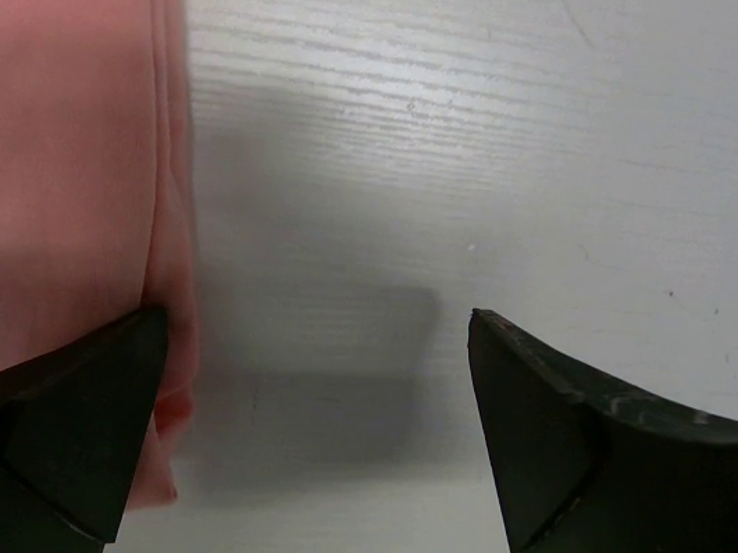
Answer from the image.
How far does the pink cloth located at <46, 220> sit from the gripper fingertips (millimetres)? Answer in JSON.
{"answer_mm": 74}
